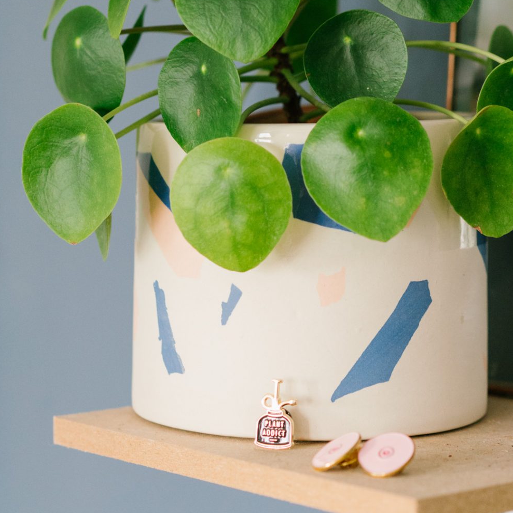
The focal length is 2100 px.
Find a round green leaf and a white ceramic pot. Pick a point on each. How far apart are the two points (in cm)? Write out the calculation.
Round green leaf: at (368, 166), depth ≈ 87.6 cm
White ceramic pot: at (307, 312), depth ≈ 91.3 cm
Difference across the image ≈ 7.0 cm
Depth difference = 91.3 - 87.6 = 3.7 cm
Distance = sqrt(difference across the image^2 + depth difference^2) = sqrt(7.0^2 + 3.7^2) = 7.9 cm
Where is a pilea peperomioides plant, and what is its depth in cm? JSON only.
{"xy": [297, 67], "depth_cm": 98.9}
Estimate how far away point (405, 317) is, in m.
0.918
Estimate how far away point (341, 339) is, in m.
0.913
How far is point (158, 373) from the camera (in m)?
0.954
